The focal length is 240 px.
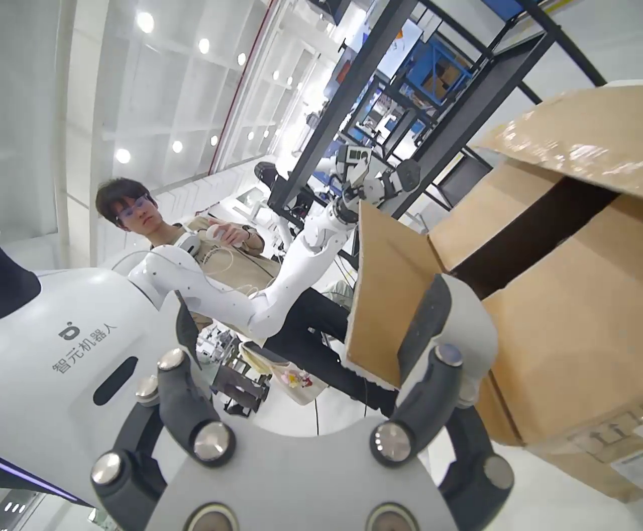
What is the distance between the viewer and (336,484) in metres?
0.049

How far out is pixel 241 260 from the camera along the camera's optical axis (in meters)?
1.011

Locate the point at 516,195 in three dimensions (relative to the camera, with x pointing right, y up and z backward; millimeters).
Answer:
(213, 76, -240)

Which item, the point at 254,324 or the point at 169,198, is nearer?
the point at 254,324

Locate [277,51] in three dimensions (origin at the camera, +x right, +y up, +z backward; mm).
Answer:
(-708, 4239, -4447)

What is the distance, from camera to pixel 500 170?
28.0 centimetres

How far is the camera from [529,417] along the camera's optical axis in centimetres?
12.8

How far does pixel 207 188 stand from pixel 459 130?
16.089 feet

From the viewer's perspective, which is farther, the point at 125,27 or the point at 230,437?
the point at 125,27

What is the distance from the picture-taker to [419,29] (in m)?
2.167

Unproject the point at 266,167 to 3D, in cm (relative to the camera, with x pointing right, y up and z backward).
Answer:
(-36.0, 75.5, -182.0)

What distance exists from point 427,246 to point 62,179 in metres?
4.032

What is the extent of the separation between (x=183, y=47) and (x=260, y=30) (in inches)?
65.60

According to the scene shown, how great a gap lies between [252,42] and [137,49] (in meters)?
2.332

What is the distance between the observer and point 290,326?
1.047 meters

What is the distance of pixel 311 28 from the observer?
3.937 m

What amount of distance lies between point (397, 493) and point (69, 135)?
398.9cm

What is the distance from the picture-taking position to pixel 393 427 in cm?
5.4

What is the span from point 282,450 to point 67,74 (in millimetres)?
3908

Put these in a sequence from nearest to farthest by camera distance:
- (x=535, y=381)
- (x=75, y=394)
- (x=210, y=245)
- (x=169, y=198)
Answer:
1. (x=535, y=381)
2. (x=75, y=394)
3. (x=210, y=245)
4. (x=169, y=198)

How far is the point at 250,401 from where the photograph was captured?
3.028 meters

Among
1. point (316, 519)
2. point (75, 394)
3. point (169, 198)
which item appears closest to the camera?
point (316, 519)

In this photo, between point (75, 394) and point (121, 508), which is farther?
point (75, 394)
